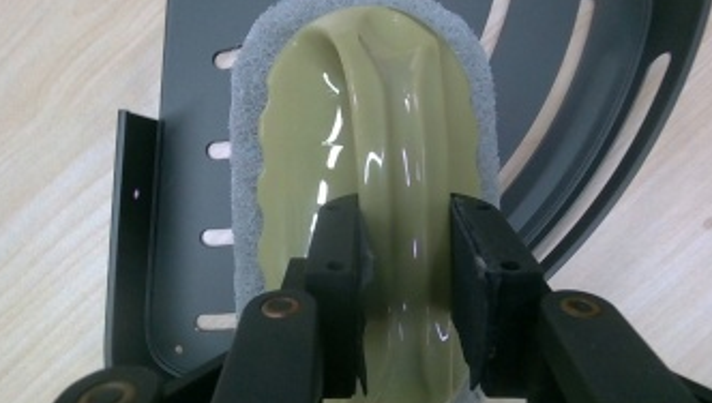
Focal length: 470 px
**Question:** How much more distant than the spot at (269, 185) is the spot at (498, 121)? In mm, please. A rough figure will do.
**Answer:** Around 103 millimeters

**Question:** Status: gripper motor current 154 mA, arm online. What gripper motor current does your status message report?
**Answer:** The reported gripper motor current is 154 mA.

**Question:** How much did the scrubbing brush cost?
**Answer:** I can't tell what it cost from a photo.

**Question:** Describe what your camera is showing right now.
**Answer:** My two black gripper fingers are around the glossy olive-green handle of a grey sponge scrubber, which is over a dark grey slotted corner tray on a pale wood-grain surface.

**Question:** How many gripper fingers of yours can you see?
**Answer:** I can see two gripper fingers.

